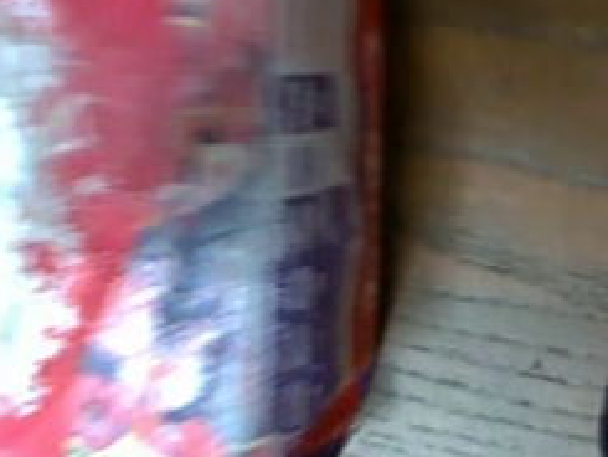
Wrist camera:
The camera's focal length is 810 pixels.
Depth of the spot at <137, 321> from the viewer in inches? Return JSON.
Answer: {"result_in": 5.1}
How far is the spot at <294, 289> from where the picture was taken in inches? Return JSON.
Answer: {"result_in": 5.1}
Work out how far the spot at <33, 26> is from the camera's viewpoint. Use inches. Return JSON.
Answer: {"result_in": 4.8}
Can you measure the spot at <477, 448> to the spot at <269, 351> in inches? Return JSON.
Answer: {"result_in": 2.7}
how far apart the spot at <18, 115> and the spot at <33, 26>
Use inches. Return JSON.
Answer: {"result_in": 0.6}
